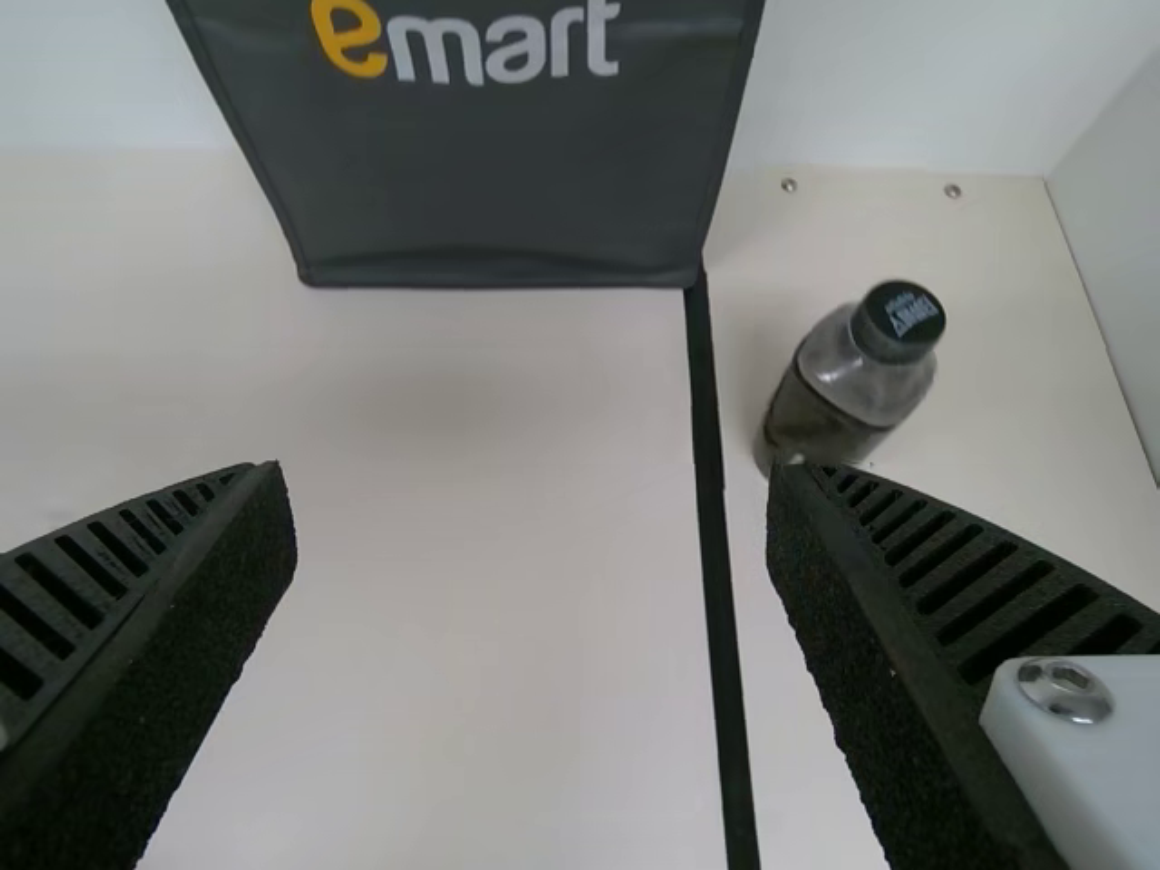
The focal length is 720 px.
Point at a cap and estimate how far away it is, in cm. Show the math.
Location: (899, 318)
Edges: (872, 358), (924, 288)
Size in the image = √((924 − 872)² + (358 − 288)²) = 87 px
Actual size ≈ 4.2 cm
Depth = focal length × actual size / size in the image = 720 × 4.2 / 87 = 34.8 cm
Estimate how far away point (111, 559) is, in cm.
8.6
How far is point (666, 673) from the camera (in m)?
0.416
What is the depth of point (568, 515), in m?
0.456
